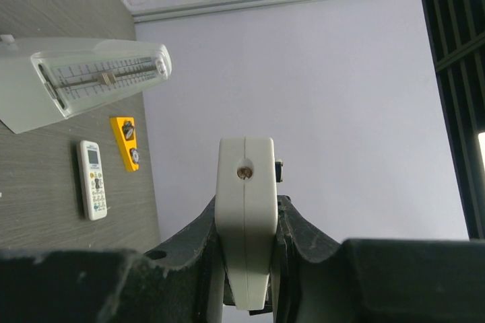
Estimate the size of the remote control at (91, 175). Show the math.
Real span ≈ 13.1 cm
Edge pixels: (87, 141), (97, 219)
Span in the image = √((97 − 87)² + (219 − 141)²) = 79 px
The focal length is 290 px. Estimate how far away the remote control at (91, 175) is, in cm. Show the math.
Distance = focal length × real span / span in the image = 290 × 13.1 / 79 = 48.1 cm
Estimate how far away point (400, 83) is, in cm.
91.2
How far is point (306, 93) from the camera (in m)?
0.906
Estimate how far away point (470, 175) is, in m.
2.338
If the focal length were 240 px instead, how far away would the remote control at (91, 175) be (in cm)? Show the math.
Distance = focal length × real span / span in the image = 240 × 13.1 / 79 = 39.8 cm
